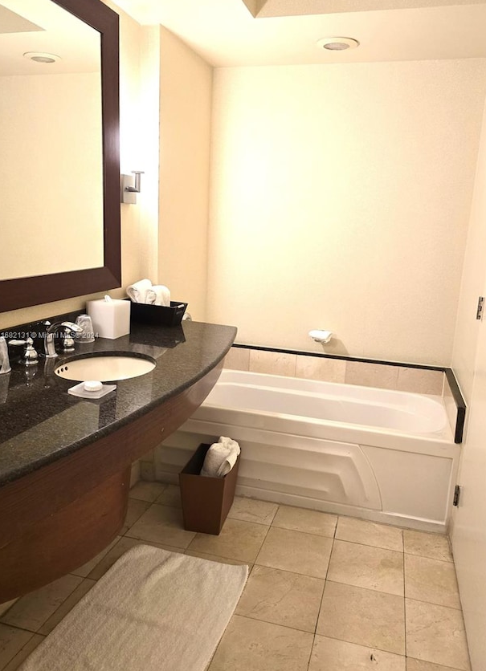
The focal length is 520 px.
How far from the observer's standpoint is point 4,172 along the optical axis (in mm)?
1633

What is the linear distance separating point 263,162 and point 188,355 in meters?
1.67

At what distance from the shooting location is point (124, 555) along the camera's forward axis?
7.07 ft

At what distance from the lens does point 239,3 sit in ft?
6.84

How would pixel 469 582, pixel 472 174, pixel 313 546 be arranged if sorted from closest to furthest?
pixel 469 582 → pixel 313 546 → pixel 472 174

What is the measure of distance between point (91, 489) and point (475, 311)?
6.10 feet

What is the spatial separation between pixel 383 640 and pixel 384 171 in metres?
2.29

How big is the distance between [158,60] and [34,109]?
86cm

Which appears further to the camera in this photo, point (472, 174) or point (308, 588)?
point (472, 174)

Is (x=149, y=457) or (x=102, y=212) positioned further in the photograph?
(x=149, y=457)

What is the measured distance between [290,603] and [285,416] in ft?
2.87

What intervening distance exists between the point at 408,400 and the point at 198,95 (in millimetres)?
2092

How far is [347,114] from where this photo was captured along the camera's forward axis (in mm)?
2904

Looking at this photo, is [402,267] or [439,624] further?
[402,267]

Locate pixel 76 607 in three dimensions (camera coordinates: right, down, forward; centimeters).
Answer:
(-60, 98, 186)

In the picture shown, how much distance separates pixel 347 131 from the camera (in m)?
2.92

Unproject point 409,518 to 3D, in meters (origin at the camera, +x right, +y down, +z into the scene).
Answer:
(0.80, 0.88, 2.47)

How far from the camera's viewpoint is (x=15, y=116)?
166cm

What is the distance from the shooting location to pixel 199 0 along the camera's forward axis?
6.79 ft

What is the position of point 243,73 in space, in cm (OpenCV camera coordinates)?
(0, -152, 301)

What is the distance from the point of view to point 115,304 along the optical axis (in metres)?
2.09

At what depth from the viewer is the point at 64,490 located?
118cm

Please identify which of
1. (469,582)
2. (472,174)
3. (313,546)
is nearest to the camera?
(469,582)
